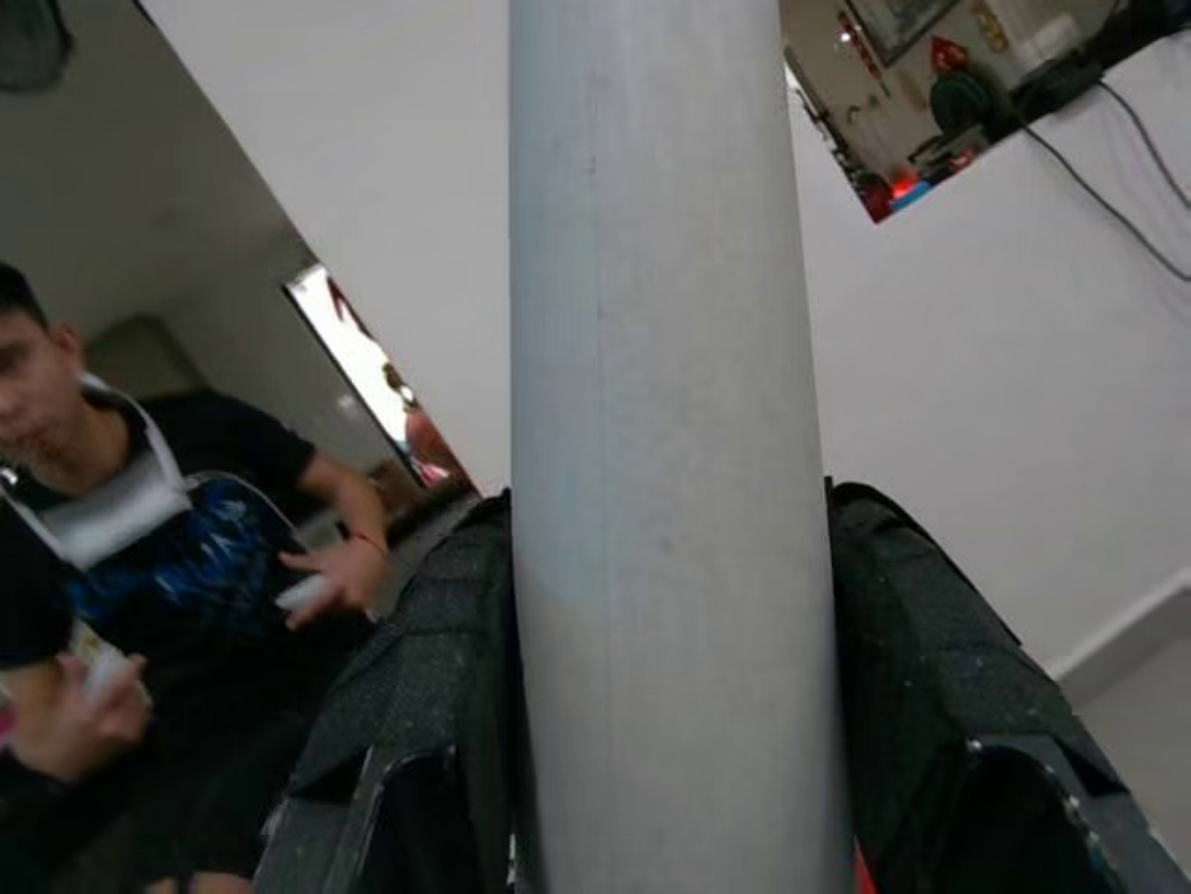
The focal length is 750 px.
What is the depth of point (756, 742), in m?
0.07
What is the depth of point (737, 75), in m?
0.08
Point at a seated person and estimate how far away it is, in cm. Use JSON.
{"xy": [131, 542], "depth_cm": 98.1}
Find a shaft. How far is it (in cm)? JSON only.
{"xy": [659, 466], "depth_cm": 7.0}
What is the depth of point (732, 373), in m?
0.07
